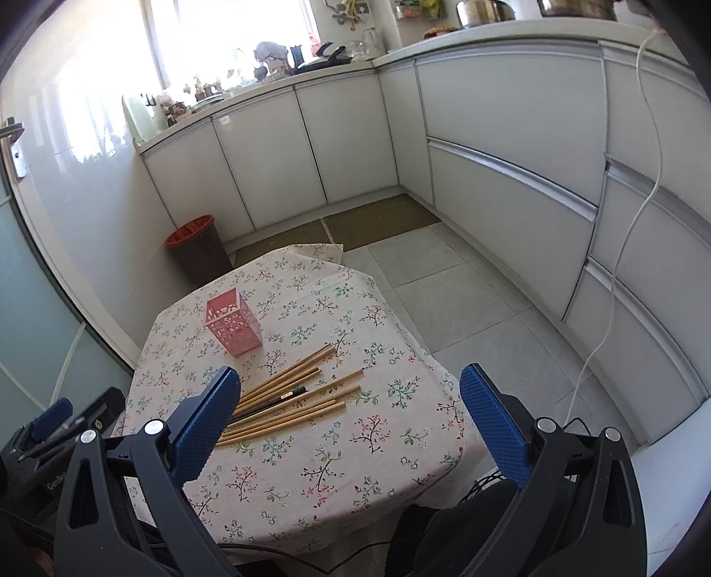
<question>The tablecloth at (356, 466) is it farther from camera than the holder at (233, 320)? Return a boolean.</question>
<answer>False</answer>
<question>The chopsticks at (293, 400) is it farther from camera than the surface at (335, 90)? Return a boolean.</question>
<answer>False</answer>
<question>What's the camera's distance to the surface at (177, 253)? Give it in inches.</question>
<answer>40.6 in.</answer>
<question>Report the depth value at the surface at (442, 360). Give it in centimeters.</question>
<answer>68.4 cm.</answer>
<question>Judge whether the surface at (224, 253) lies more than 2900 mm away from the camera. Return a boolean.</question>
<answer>False</answer>
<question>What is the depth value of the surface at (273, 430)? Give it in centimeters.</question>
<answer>36.1 cm.</answer>
